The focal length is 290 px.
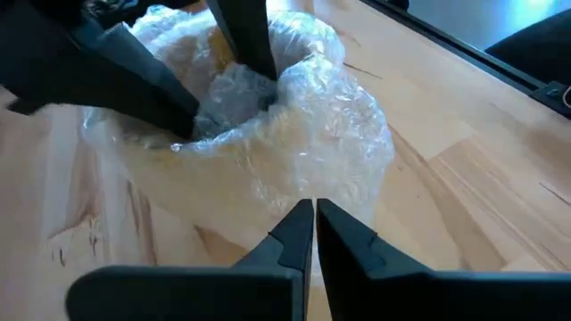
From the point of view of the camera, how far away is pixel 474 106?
0.709 ft

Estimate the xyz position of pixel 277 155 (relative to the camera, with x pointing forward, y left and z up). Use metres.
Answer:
(0.107, 0.004, 0.003)

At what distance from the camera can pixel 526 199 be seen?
0.168m

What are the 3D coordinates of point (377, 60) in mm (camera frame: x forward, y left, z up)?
(269, -84, 97)

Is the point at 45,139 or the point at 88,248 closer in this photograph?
the point at 88,248

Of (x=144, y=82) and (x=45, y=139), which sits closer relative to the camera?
(x=144, y=82)

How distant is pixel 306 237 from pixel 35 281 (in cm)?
21.6

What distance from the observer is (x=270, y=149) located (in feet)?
0.345

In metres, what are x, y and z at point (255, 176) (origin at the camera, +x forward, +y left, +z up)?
(0.110, 0.012, -0.005)

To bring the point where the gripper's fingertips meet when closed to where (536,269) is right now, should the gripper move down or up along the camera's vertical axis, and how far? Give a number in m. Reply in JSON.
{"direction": "down", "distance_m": 0.035}

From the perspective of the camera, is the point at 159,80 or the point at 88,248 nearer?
the point at 159,80

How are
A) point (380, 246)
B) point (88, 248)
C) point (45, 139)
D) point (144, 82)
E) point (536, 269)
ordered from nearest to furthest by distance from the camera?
1. point (380, 246)
2. point (144, 82)
3. point (536, 269)
4. point (88, 248)
5. point (45, 139)

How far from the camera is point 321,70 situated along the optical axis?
0.114 metres

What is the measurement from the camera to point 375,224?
0.572ft

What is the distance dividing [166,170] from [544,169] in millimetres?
216

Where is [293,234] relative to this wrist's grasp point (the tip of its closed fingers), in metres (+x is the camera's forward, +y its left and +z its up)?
(-0.034, 0.009, 0.001)

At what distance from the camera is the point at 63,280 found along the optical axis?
0.614ft

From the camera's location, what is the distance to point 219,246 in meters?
0.183

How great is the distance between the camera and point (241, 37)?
0.345 feet

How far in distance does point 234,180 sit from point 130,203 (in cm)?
14.7

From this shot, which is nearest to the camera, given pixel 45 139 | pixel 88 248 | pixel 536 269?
pixel 536 269

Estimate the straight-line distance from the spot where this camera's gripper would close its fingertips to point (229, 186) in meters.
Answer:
0.034

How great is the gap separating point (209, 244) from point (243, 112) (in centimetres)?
10.6

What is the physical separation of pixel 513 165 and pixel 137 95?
0.213 meters

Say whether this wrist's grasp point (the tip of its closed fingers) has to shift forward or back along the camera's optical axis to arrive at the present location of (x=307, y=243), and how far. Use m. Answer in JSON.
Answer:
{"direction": "back", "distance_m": 0.038}

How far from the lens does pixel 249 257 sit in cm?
6.5

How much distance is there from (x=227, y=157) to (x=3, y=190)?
0.271 m
